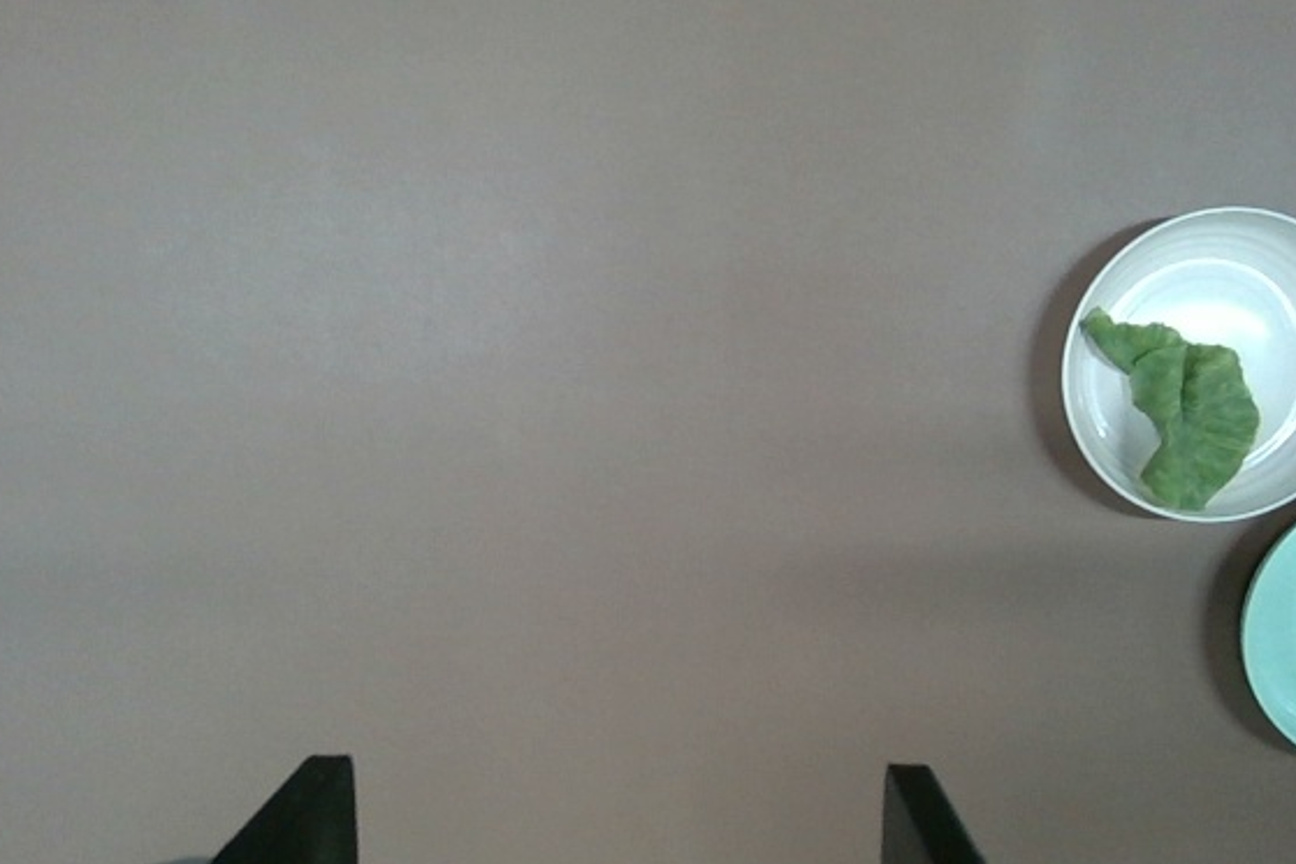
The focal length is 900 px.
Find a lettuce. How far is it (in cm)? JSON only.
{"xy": [1185, 406], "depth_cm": 57.4}
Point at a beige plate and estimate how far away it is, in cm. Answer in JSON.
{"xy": [1294, 297], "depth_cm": 57.3}
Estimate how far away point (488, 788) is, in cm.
63.7
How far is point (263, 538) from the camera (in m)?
0.615
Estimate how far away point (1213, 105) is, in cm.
56.4
